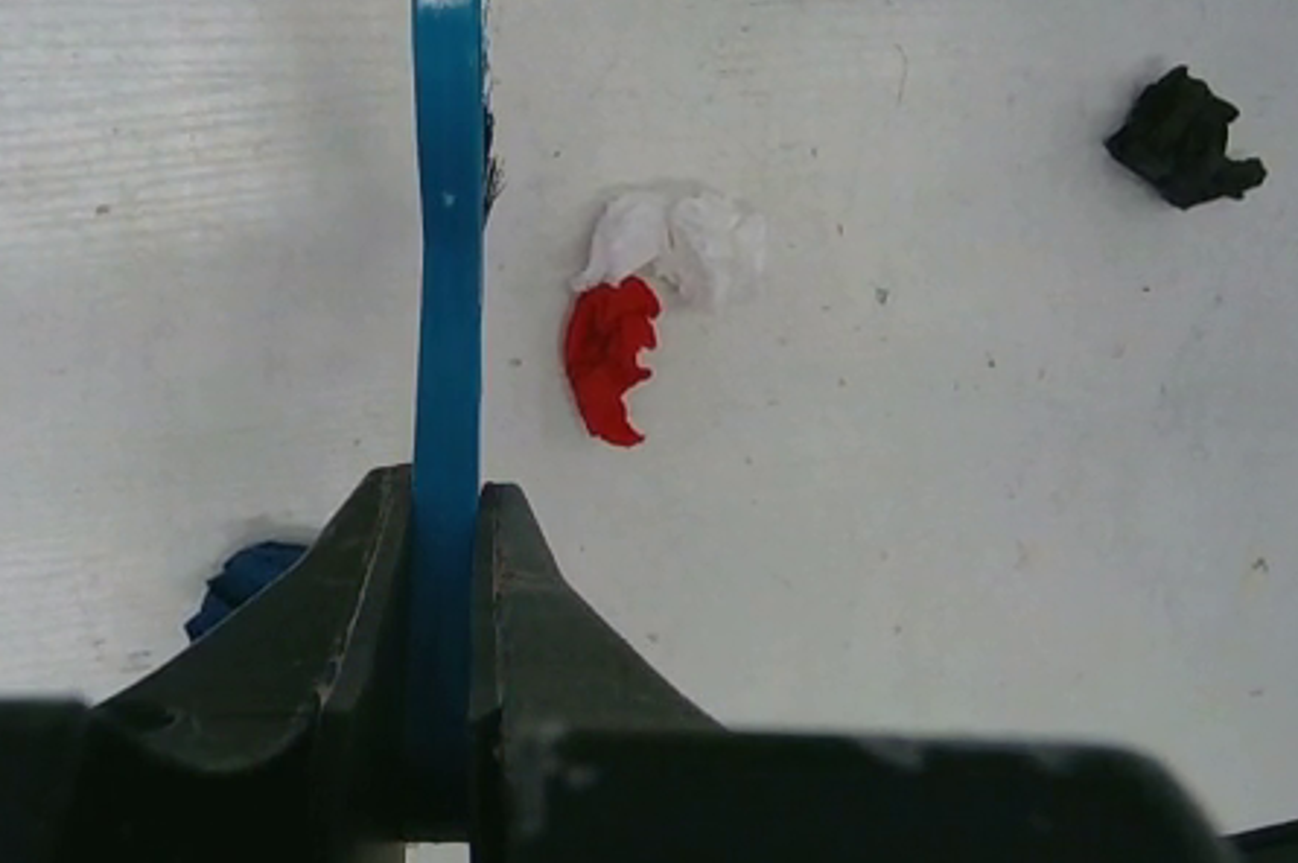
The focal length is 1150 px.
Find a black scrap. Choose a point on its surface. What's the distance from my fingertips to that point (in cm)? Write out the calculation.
Where the fingertips would meet: at (448, 504), depth ~ 14.9 cm
Black scrap: at (1171, 141), depth ~ 36.0 cm
Ahead = object depth - fingertip depth = 36.0 - 14.9 = 21.1 cm
Right of the fingertips ~ 22.2 cm
Down from the fingertips ~ -9.0 cm
Distance = sqrt(ahead**2 + right**2 + down**2) = sqrt(21.1**2 + 22.2**2 + (-9.0)**2) = 31.9 cm
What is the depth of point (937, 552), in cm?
38.7
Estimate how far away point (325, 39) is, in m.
0.32
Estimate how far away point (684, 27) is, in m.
0.34
